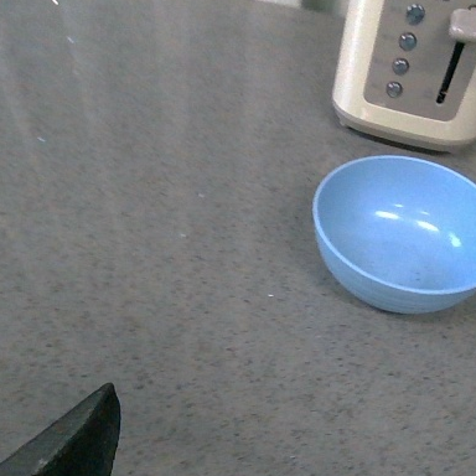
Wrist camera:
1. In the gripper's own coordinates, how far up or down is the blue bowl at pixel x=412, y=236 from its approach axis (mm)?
down 82
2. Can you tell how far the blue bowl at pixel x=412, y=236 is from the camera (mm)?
387
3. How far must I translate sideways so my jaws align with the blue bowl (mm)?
right 99
